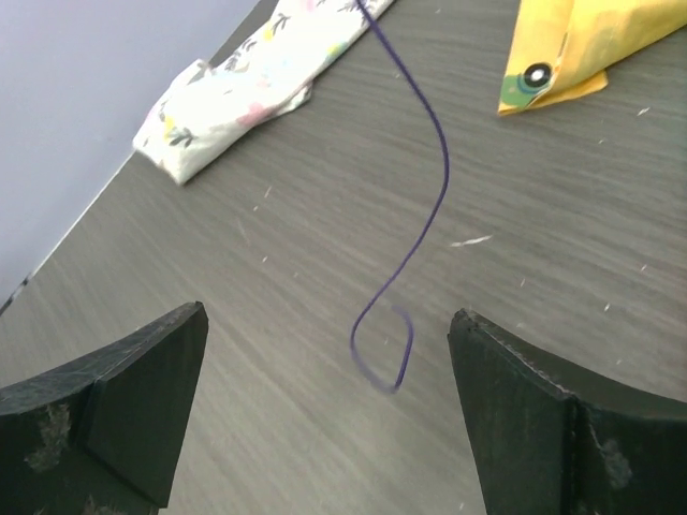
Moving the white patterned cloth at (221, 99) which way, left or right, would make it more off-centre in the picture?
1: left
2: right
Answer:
1: left
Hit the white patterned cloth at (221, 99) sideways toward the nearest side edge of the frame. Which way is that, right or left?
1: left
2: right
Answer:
1: left
